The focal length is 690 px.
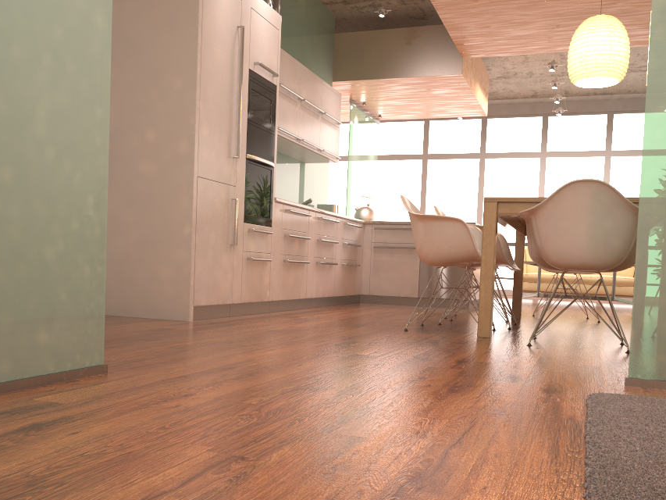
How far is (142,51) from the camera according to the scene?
444 cm

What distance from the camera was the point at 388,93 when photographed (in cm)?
896

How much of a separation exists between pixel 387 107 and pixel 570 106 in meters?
3.82

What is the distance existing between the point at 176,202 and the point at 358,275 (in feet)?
11.2

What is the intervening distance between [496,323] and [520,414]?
355 centimetres

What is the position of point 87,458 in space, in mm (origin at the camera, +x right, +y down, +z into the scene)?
(-448, 380, 1226)

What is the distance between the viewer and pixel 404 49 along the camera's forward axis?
8234mm

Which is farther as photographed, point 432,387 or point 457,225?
point 457,225

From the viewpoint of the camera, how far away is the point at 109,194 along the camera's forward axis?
14.7ft

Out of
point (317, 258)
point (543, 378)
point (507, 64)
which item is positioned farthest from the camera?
point (507, 64)

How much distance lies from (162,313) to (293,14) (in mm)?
4236

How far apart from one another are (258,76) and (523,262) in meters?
2.65

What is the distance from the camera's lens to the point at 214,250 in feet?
14.9

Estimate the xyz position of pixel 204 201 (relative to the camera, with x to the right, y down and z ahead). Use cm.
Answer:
(-82, -31, 440)

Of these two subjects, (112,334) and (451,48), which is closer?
(112,334)

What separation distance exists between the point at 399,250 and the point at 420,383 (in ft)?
17.1

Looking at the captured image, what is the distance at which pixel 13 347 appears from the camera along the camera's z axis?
184 cm

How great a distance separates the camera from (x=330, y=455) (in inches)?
51.9

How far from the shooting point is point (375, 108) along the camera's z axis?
979 centimetres

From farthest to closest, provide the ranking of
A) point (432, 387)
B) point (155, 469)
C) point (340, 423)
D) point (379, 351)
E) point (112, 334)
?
point (112, 334), point (379, 351), point (432, 387), point (340, 423), point (155, 469)

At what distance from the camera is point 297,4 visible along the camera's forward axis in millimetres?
7482

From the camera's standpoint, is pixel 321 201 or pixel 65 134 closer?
pixel 65 134

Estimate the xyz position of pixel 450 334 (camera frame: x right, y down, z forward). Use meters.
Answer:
(0.70, 0.51, 4.09)
